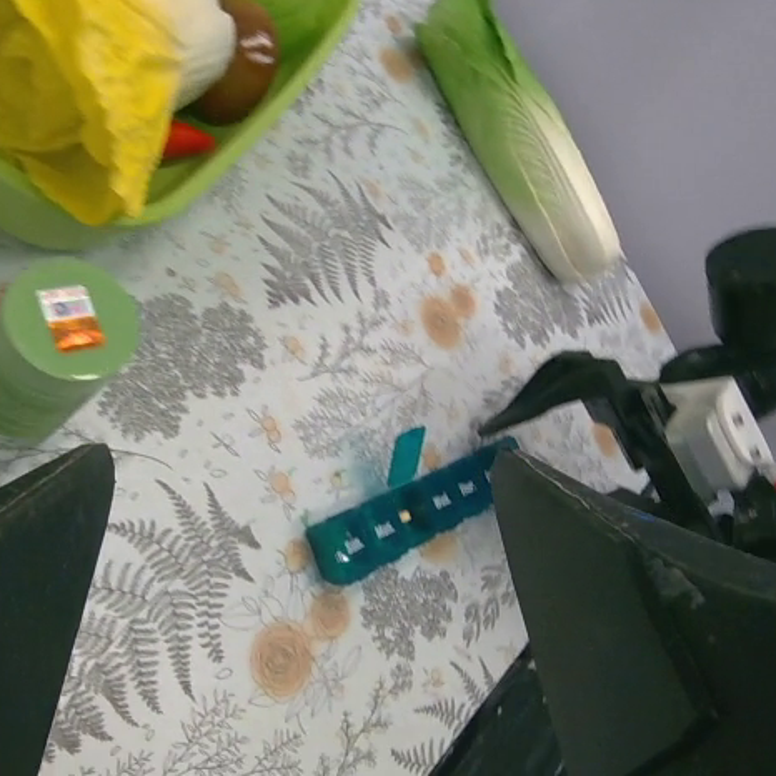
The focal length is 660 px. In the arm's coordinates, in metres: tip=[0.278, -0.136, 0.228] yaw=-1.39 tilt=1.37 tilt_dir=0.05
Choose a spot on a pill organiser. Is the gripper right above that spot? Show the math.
Pill organiser: at (408, 513)
Going straight down, the gripper lands at: (55, 581)
Offset right in the picture: about 0.203 m
Offset up in the picture: about 0.059 m
Picture right, in the arm's axes = (cos(yaw), sin(yaw)) = (cos(-1.39), sin(-1.39)) = (0.180, -0.984)
Picture up, in the arm's axes = (-sin(yaw), cos(yaw)) = (0.984, 0.180)
Move = offset right * picture right + offset up * picture up = 0.203 * (0.180, -0.984) + 0.059 * (0.984, 0.180) = (0.095, -0.189) m
Goal = tip + move = (0.278, -0.136) + (0.095, -0.189) = (0.373, -0.325) m
Distance to move = sqrt(0.095^2 + (-0.189)^2) = 0.212 m
Lined up (within 0.02 m)? 0.212 >= 0.02, so no
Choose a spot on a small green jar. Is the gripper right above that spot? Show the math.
Small green jar: at (47, 352)
Going straight down, the gripper lands at: (55, 581)
Offset right in the picture: about -0.042 m
Offset up in the picture: about 0.061 m
Picture right, in the arm's axes = (cos(yaw), sin(yaw)) = (cos(-1.39), sin(-1.39)) = (0.180, -0.984)
Picture up, in the arm's axes = (-sin(yaw), cos(yaw)) = (0.984, 0.180)
Move = offset right * picture right + offset up * picture up = -0.042 * (0.180, -0.984) + 0.061 * (0.984, 0.180) = (0.052, 0.052) m
Goal = tip + move = (0.278, -0.136) + (0.052, 0.052) = (0.330, -0.084) m
Distance to move = sqrt(0.052^2 + 0.052^2) = 0.074 m
Lined up (within 0.02 m)? 0.074 >= 0.02, so no
